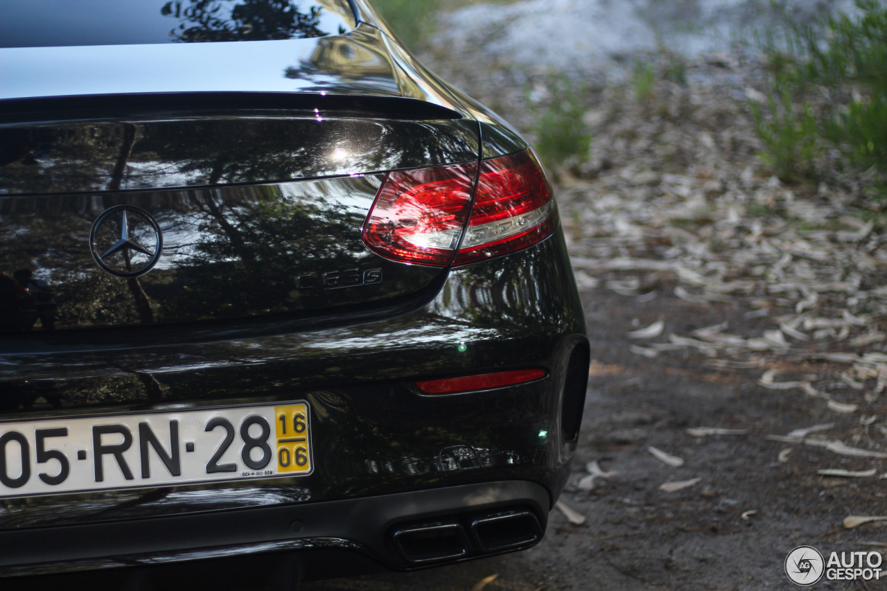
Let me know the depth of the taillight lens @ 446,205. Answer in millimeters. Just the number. 1846
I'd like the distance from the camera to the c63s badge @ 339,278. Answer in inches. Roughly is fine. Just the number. 70
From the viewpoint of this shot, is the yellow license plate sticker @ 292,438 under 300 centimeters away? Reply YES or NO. YES.
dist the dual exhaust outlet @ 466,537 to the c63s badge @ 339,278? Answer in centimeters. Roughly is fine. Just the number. 44
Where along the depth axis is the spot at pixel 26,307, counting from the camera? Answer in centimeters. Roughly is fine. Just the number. 171
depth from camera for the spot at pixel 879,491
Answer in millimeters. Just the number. 2489
